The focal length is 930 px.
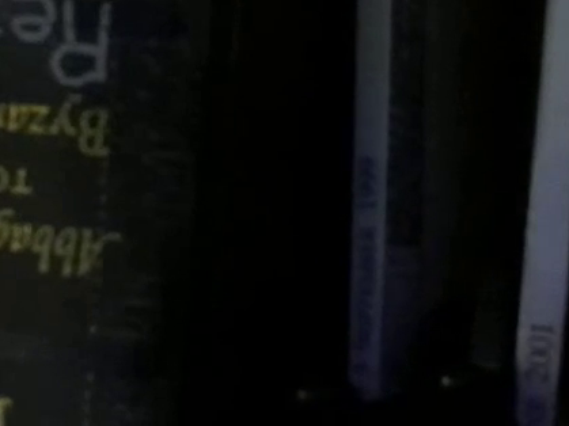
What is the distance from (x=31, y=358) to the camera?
0.385ft

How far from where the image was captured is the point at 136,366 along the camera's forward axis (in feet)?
0.372

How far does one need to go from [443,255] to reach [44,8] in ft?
0.254

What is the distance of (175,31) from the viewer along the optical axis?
11.2 cm

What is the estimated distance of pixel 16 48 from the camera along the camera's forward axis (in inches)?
4.57

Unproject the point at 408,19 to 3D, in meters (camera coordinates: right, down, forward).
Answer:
(0.019, -0.030, 0.143)

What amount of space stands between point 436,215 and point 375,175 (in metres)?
0.021

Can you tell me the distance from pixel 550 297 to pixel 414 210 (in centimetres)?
2.9

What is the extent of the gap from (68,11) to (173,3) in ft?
0.042

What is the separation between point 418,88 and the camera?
148 mm

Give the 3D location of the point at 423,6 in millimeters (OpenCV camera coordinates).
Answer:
(22, -33, 149)

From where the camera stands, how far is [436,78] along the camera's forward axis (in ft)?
0.504

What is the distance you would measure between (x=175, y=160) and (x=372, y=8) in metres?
0.045

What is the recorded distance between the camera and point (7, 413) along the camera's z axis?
0.390ft

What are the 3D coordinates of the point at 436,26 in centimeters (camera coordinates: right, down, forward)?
(2.6, -3.1, 15.3)

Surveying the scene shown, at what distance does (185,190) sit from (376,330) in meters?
0.042

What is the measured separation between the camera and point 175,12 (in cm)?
11.2

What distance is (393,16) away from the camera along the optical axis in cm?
13.9
